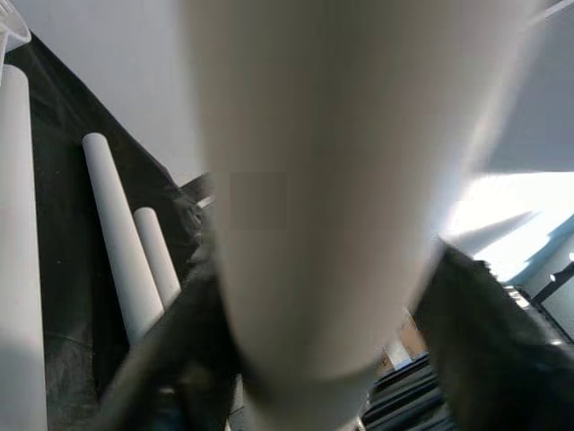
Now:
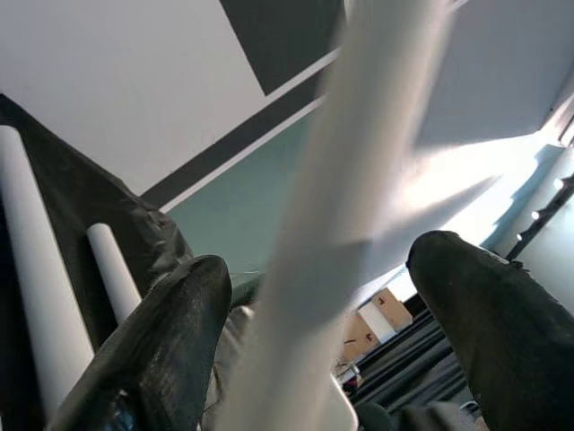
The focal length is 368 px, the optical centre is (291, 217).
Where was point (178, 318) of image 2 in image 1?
on the gripper
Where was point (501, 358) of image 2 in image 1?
on the gripper
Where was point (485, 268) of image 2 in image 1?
on the gripper
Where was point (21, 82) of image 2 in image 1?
[90, 62]
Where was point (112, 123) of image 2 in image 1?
[166, 112]
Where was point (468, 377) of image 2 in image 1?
on the gripper
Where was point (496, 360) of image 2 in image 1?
on the gripper
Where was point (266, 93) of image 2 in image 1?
hidden
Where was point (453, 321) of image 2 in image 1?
on the gripper
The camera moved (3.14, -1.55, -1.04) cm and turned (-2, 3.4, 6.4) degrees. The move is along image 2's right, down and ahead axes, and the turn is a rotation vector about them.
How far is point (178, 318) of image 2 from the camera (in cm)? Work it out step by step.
In image 1: it moves with the camera, so can't triangulate
Depth ≈ 6.8 cm
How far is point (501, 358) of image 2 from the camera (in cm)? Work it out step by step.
In image 1: it moves with the camera, so can't triangulate
Depth ≈ 6.5 cm
